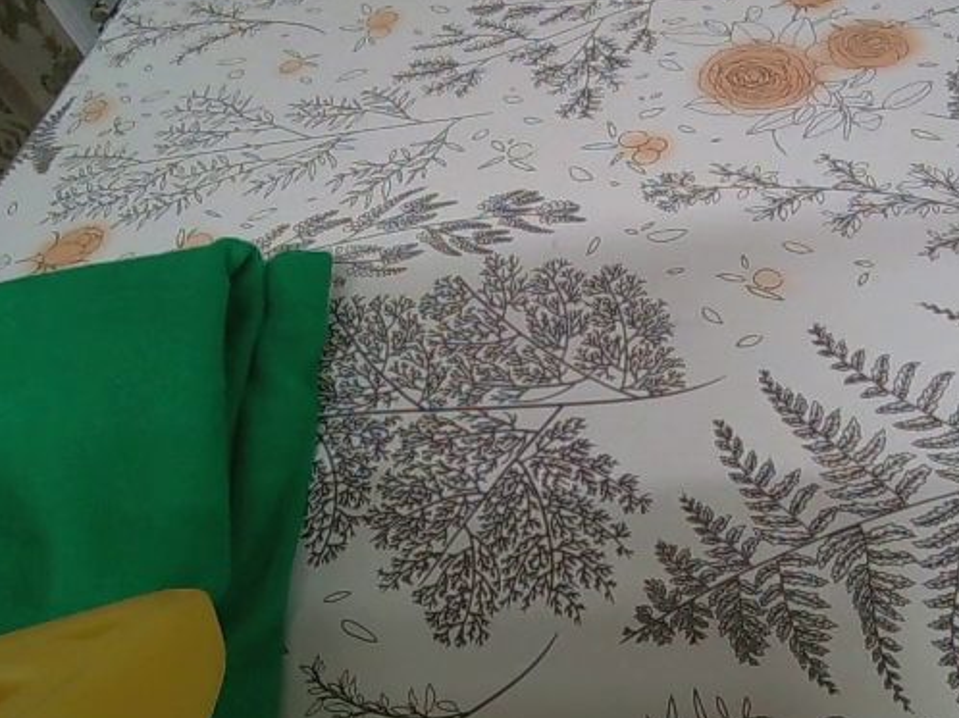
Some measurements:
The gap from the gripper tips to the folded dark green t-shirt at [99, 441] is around 4.7 inches.
